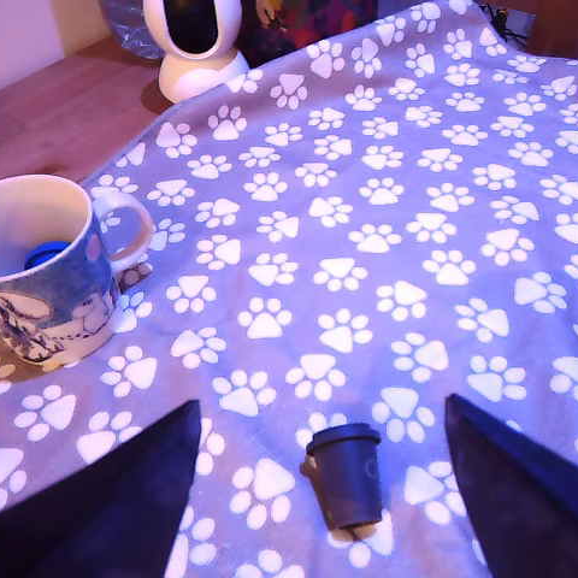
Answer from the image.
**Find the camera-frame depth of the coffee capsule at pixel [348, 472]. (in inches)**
9.6 inches

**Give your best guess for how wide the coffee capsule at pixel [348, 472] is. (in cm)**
2.7 centimeters

